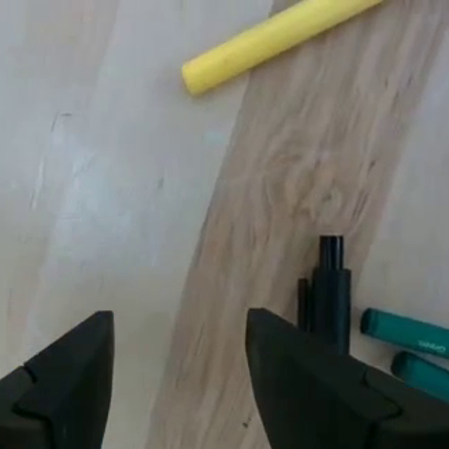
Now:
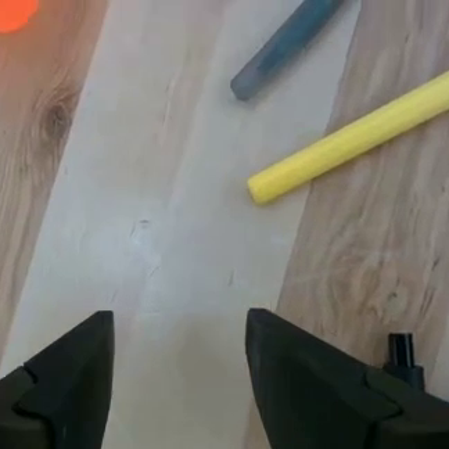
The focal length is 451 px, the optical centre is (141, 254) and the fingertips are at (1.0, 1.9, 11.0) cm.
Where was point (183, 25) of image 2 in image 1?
out of view
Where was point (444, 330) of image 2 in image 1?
[374, 233]
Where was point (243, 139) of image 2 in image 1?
[180, 15]
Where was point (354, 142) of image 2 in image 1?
[297, 26]
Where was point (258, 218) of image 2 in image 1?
[192, 112]
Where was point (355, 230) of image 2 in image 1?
[294, 127]
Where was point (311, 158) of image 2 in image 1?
[251, 44]
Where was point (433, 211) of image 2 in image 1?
[374, 108]
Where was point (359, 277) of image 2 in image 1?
[294, 179]
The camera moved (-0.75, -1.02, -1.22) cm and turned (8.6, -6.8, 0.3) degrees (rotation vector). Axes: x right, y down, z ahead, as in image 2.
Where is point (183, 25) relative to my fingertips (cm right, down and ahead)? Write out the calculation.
Match in image 1: out of view, so can't triangulate
Depth ≈ 16.2 cm
Right of the camera = (x − centre x) × depth / focal length = (183 − 141) × 16.2 / 451 = 1.5 cm
Down from the camera = (y − centre y) × depth / focal length = (25 − 254) × 16.2 / 451 = -8.2 cm
From the fingertips = (right, down, depth) − fingertips = (1.5, -8.2, 16.2) − (1.0, 1.9, 11.0) = (0.5, -10.1, 5.2) cm
Between the fingers? no
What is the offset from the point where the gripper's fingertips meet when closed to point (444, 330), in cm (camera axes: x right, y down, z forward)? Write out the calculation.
Match in image 1: (374, 233)
Lens distortion: small
With the camera's turn undone = (374, 233) rotated by (-8.6, 6.8, -0.3) degrees = (448, 300)
Parallax in y = 300 − 330 = -30 px
Pixels from centre = 300 − 254 = 46 px
Depth = (focal length × move down − pixels from centre × move ahead) / parallax = (451 × (-1.02) − 46 × (-1.22)) / (-30) = (-460.02 − (-56.12)) / (-30) = -403.9 / (-30) = 13.5 cm
Right of the camera = (x − centre x) × depth / focal length = (444 − 141) × 13.5 / 451 = 9.1 cm
Down from the camera = (y − centre y) × depth / focal length = (330 − 254) × 13.5 / 451 = 2.3 cm
From the fingertips = (right, down, depth) − fingertips = (9.1, 2.3, 13.5) − (1.0, 1.9, 11.0) = (8.1, 0.4, 2.5) cm
Between the fingers? no
